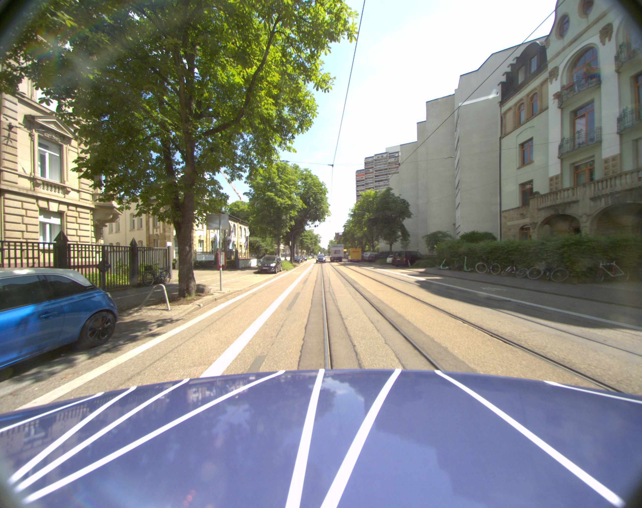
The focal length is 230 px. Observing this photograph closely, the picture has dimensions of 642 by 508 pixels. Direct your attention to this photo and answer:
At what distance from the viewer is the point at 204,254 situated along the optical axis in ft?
77.1

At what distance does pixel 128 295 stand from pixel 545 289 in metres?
17.8

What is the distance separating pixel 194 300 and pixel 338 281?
8.05 metres

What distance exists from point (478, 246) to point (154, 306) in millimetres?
19164

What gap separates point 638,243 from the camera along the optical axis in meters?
9.86

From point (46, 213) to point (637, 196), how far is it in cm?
2998

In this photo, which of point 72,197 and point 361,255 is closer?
point 72,197

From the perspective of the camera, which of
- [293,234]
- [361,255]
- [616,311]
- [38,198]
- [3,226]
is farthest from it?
[361,255]

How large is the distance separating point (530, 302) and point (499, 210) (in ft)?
59.9

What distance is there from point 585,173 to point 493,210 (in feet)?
40.4

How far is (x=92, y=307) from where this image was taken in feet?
13.5

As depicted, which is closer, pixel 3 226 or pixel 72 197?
pixel 3 226

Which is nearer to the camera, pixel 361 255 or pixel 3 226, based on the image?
pixel 3 226

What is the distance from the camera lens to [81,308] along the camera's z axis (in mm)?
3894

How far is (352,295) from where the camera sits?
30.3ft

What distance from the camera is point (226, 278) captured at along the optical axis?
16482 mm

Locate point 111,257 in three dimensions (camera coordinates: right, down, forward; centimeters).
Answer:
(-1542, 8, 1649)

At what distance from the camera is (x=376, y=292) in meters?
9.69

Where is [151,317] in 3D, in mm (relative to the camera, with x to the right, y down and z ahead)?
(-4895, 1750, 6463)

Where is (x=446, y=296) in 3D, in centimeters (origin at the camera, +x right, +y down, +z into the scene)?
(480, 152, 869)

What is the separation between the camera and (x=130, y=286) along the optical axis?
1057 cm

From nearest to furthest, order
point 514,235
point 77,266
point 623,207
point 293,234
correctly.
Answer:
1. point 77,266
2. point 623,207
3. point 514,235
4. point 293,234

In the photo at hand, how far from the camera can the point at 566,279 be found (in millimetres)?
10118
